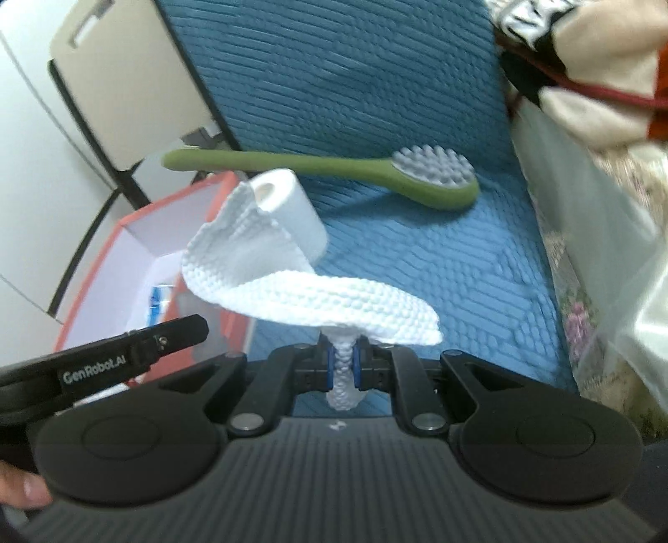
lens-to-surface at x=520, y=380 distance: 6.3 cm
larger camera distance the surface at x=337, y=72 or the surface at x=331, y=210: The surface at x=331, y=210
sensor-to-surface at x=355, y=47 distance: 29.3 cm
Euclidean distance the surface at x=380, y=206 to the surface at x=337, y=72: 19.1 cm
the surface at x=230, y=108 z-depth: 35.0 cm
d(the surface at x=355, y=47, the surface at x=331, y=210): 23.6 cm
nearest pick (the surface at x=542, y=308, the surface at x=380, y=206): The surface at x=542, y=308
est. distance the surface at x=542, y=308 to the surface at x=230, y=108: 43.1 cm
